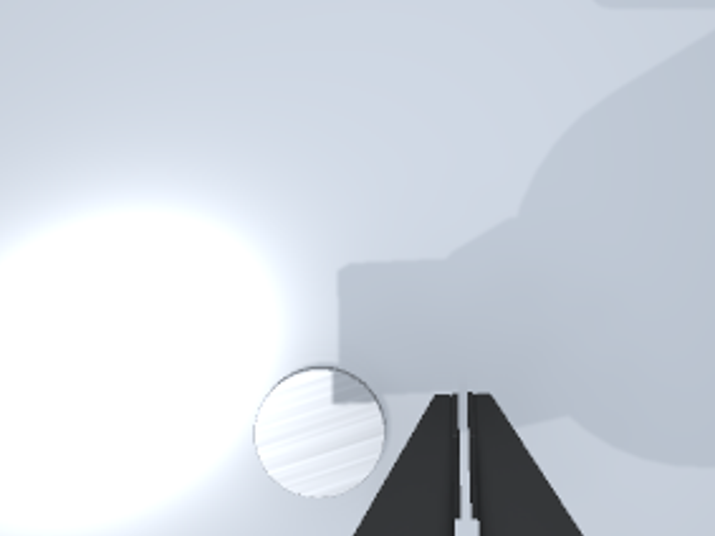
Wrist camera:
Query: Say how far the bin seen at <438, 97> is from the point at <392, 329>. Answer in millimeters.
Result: 45 mm
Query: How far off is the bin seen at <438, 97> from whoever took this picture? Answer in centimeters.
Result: 11.6 cm
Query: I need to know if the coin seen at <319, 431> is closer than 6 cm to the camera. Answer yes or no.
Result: no
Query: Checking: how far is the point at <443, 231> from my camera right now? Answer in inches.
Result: 4.7 in
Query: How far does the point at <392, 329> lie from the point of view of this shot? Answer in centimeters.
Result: 12.4 cm
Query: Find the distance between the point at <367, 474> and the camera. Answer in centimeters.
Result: 12.7 cm
